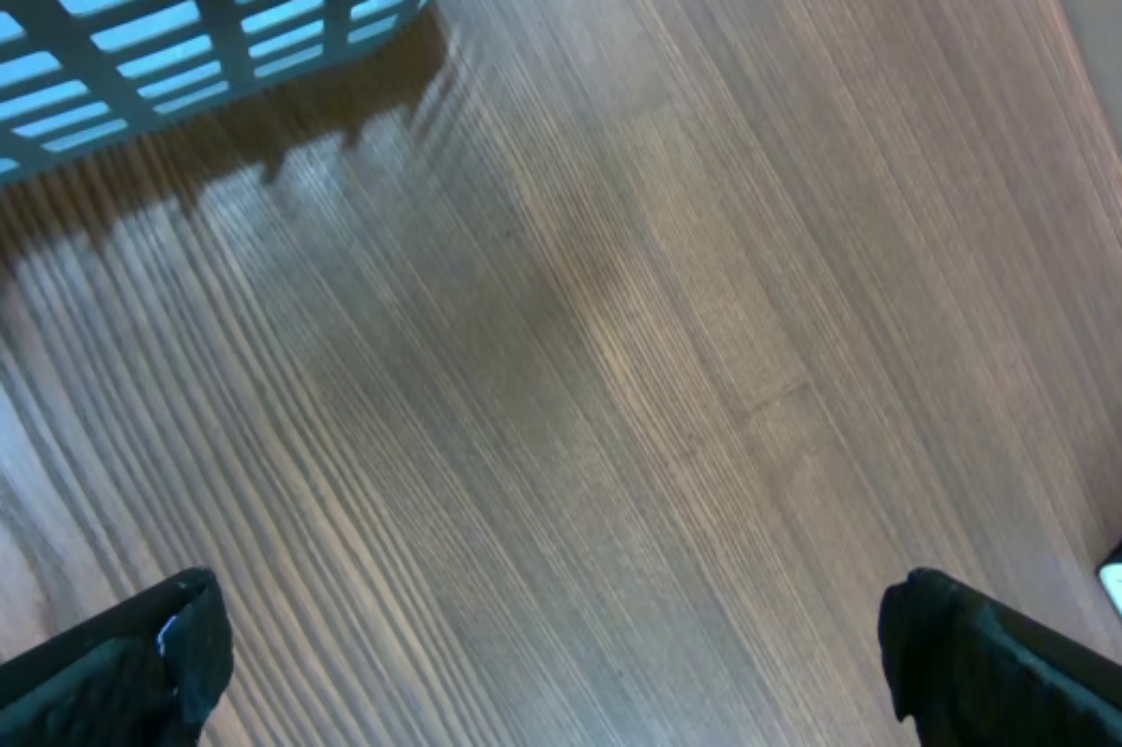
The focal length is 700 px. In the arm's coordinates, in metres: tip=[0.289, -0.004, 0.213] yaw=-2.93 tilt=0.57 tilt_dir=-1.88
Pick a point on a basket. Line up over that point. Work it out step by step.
Basket: at (37, 65)
Where the gripper would land: (405, 454)
Error right in the picture ≈ -0.104 m
Error up in the picture ≈ 0.111 m
Picture right, in the arm's axes = (cos(yaw), sin(yaw)) = (cos(-2.93), sin(-2.93)) = (-0.978, -0.210)
Picture up, in the arm's axes = (-sin(yaw), cos(yaw)) = (0.210, -0.978)
Move = error right × picture right + error up × picture up = -0.104 × (-0.978, -0.210) + 0.111 × (0.210, -0.978) = (0.125, -0.087) m
New position = tip + move = (0.289, -0.004) + (0.125, -0.087) = (0.414, -0.091) m
Length of the move = √(0.125² + (-0.087)²) = 0.152 m
Lined up before the move (within 0.02 m)? 0.152 ≥ 0.02, so no
